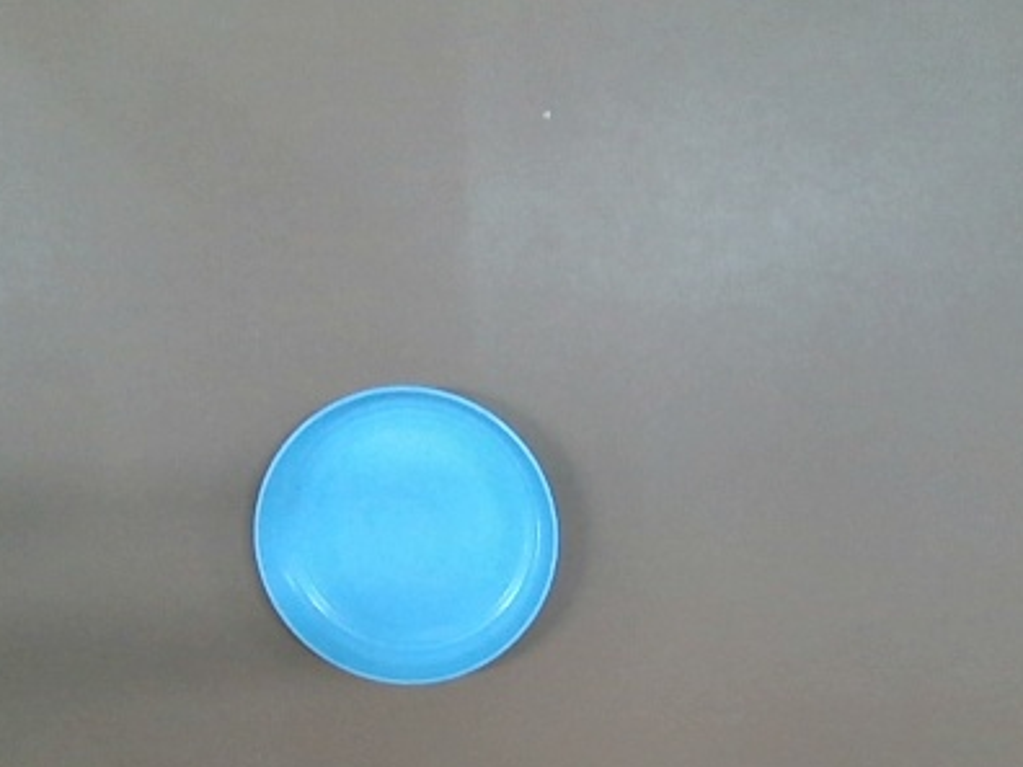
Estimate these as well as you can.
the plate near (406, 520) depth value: 0.668 m
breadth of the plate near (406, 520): 0.197 m
